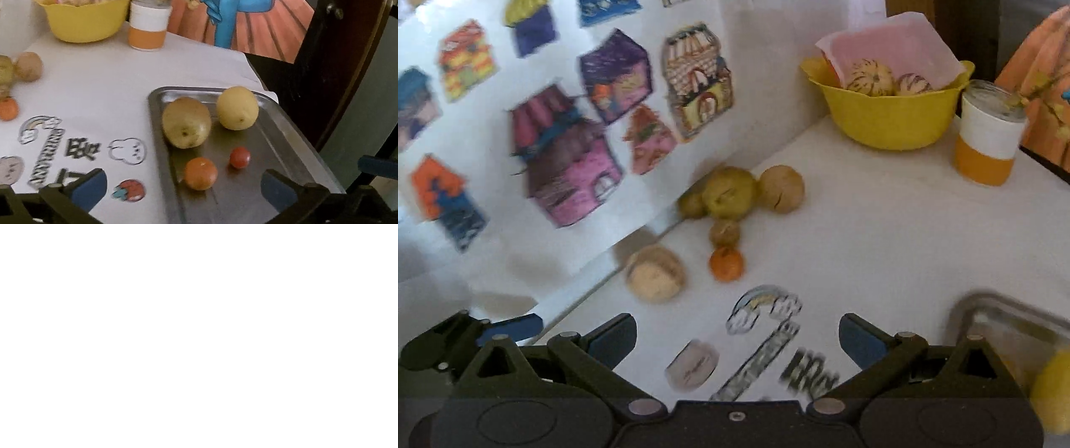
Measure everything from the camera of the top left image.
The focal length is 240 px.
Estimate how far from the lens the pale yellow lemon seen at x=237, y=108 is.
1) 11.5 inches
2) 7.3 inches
1)
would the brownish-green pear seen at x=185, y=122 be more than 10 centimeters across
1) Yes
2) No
2)
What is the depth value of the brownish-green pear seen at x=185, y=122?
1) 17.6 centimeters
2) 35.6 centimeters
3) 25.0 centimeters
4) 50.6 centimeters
3)
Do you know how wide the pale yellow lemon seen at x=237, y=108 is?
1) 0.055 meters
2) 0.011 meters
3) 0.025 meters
1)
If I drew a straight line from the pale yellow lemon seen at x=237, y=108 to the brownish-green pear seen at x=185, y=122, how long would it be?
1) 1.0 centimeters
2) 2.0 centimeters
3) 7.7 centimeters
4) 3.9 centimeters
3)
